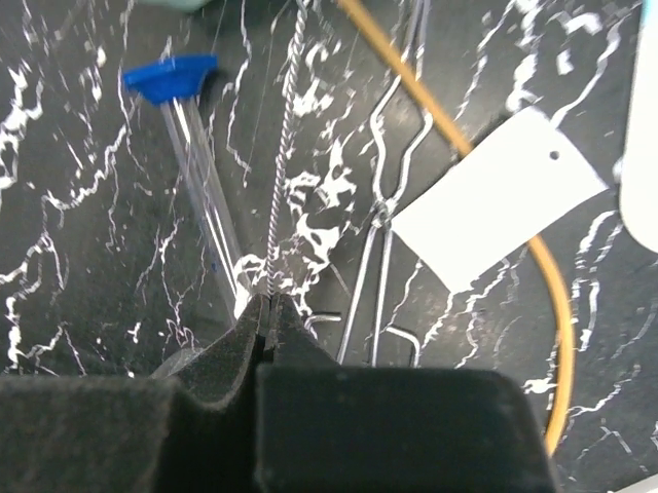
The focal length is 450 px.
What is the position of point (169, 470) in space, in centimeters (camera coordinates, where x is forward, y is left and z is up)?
(4.0, 1.5, -2.1)

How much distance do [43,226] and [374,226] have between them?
22.9 centimetres

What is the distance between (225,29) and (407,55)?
0.354 ft

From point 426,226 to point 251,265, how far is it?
4.41 inches

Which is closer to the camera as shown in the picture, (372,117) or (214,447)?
(214,447)

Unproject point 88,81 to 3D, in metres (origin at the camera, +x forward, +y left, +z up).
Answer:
(0.275, 0.154, 0.106)

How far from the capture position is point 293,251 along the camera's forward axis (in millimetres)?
284

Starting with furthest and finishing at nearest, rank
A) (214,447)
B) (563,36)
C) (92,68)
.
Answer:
(92,68)
(563,36)
(214,447)

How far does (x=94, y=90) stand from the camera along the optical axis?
275 millimetres

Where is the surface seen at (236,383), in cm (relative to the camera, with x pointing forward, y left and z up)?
(7.2, 1.5, -2.3)

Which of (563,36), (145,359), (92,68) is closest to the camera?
(563,36)

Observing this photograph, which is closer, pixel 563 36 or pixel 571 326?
pixel 563 36

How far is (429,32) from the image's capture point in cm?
25.2

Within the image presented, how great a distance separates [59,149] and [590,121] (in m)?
0.325

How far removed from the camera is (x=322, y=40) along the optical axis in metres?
0.258

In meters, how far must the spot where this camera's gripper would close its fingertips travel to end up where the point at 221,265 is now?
0.151

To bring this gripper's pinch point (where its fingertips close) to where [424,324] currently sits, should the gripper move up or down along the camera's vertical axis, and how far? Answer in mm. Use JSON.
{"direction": "down", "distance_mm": 30}

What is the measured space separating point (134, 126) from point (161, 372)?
6.50 inches

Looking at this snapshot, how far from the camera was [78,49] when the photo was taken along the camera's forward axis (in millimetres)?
271

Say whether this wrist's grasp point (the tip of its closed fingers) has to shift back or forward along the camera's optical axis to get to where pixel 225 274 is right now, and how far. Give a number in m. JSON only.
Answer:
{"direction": "forward", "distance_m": 0.143}

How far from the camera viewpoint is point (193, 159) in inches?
10.86

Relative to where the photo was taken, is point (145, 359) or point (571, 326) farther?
point (145, 359)

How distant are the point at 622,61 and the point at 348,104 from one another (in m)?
0.145

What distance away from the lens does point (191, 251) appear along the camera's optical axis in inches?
11.44

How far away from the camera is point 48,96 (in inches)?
10.98

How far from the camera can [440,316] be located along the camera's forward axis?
0.283 m

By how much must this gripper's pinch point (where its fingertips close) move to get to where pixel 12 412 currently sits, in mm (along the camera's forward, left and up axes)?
(-118, 3, 7)
